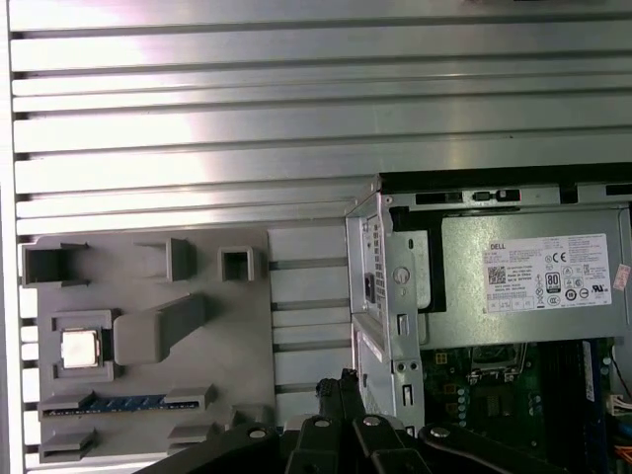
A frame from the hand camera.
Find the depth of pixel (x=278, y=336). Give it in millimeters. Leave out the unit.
381
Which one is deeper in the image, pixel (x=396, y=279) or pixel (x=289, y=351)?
pixel (x=289, y=351)
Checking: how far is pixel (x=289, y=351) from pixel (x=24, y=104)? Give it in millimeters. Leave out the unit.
355
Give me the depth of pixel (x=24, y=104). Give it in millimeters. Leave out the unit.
379
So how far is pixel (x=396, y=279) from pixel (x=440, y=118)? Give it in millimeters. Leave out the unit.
246
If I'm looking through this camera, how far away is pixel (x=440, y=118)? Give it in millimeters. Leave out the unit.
393
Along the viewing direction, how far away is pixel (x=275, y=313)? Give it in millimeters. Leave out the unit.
381
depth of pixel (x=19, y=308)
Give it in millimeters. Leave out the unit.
373
